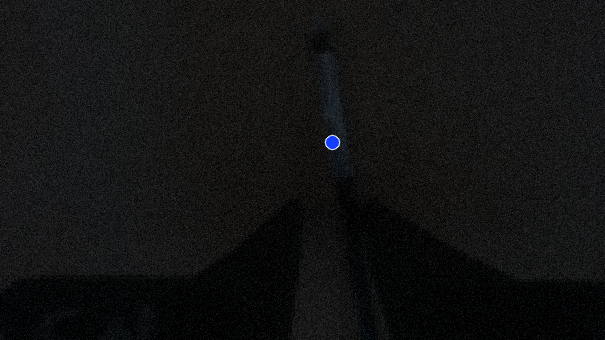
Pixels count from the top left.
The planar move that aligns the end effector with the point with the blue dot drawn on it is 0.000 m right and 0.029 m up.
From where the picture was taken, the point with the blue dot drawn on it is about 0.101 m away.
